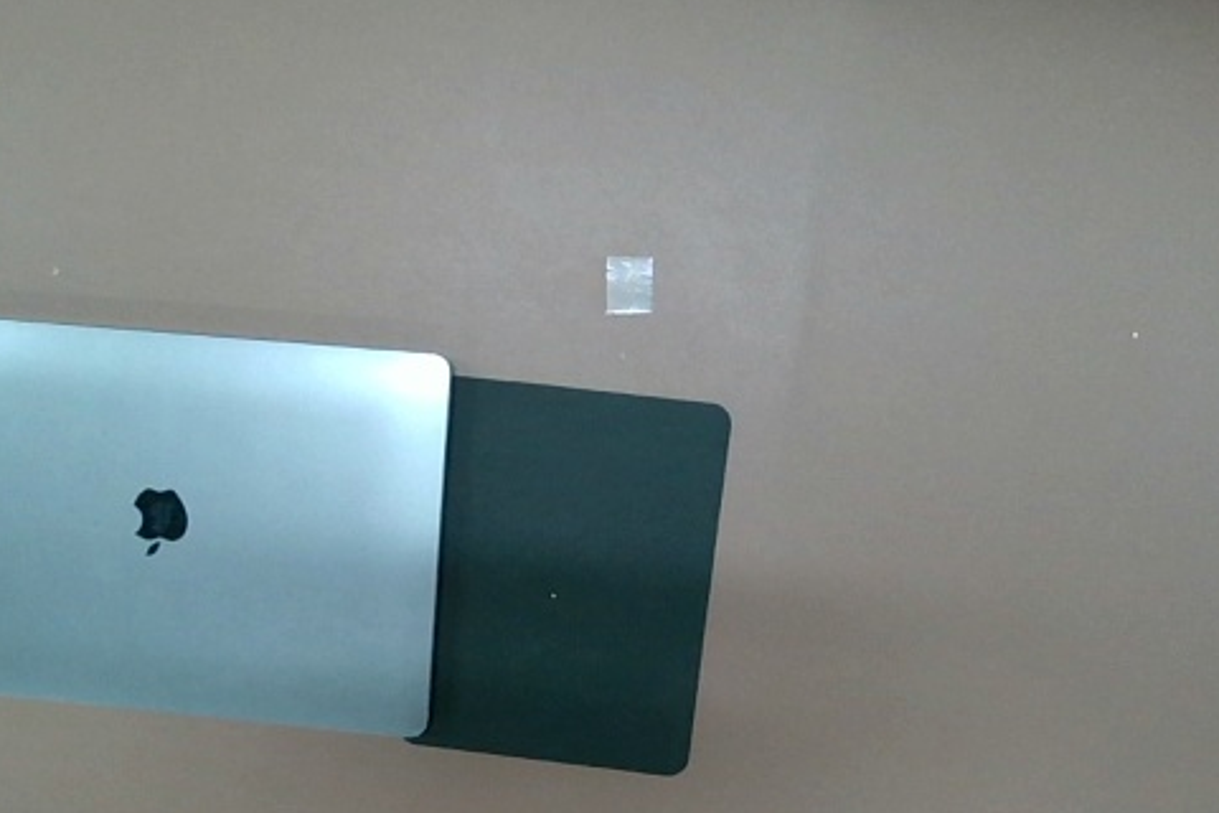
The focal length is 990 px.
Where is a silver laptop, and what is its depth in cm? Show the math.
Position in the image: (161, 522)
Opposite edges: (152, 708), (182, 336)
Size in pixels = √((182 - 152)² + (708 - 336)²) = 373 px
Physical size ≈ 20.9 cm
Distance = focal length · physical size / size in pixels = 990 · 20.9 / 373 = 55.5 cm
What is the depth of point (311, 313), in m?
0.53
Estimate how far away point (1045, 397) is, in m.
0.51
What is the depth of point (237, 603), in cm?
54.1
